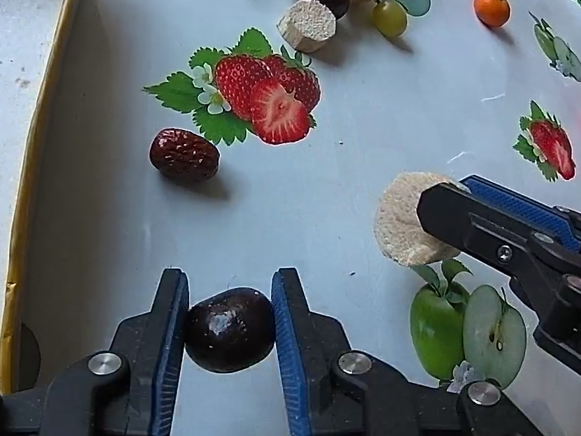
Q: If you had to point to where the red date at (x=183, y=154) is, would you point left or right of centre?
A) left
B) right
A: A
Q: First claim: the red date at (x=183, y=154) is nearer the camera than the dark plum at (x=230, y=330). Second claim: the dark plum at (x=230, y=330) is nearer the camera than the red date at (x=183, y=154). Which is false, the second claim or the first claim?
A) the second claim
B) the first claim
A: B
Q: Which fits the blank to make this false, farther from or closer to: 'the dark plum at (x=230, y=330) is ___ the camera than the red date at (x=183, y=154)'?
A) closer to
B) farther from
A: B
